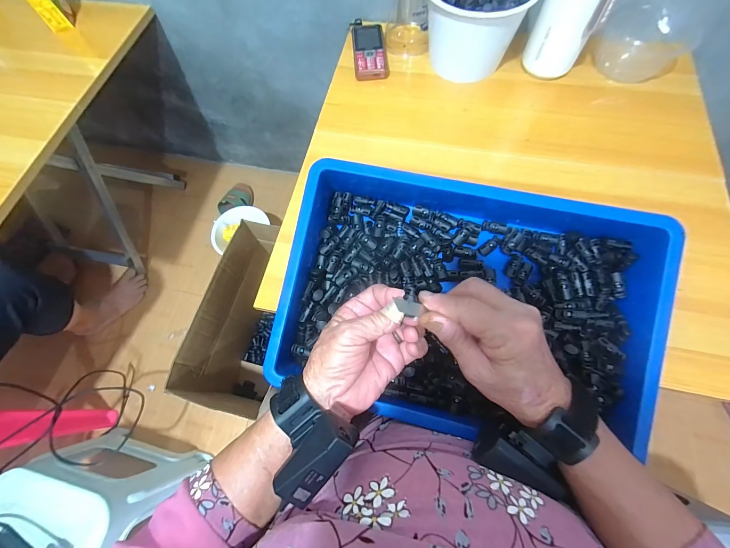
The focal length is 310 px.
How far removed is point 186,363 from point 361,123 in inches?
22.11

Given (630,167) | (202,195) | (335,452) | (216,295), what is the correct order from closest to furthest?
(335,452)
(630,167)
(216,295)
(202,195)

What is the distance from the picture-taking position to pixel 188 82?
84.5 centimetres

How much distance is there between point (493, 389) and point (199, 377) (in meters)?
0.626

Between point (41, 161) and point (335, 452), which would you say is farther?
point (41, 161)

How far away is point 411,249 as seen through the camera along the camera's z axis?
0.349 m

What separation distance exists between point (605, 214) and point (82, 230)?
4.990 feet

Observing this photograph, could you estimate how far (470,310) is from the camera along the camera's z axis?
9.63 inches

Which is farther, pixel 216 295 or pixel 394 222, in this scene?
pixel 216 295

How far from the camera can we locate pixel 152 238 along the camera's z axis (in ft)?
3.461

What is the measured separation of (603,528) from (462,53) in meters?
0.625

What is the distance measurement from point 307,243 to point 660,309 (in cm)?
35.4

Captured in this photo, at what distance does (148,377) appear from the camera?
2.872 ft

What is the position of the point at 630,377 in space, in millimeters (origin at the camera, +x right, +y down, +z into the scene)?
(255, 100, 295)

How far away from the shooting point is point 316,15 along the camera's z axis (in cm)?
61.9

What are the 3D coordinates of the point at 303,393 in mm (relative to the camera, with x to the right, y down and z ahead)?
(-52, 102, 260)

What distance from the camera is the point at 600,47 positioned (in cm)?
52.2

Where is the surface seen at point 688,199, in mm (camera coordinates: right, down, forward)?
(447, -103, 423)

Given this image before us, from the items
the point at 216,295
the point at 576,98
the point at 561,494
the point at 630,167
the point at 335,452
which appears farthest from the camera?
the point at 216,295

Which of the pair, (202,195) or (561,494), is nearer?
(561,494)

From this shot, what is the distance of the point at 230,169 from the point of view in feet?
3.722

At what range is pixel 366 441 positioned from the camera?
0.297 m

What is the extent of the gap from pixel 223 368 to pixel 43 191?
2.750 ft
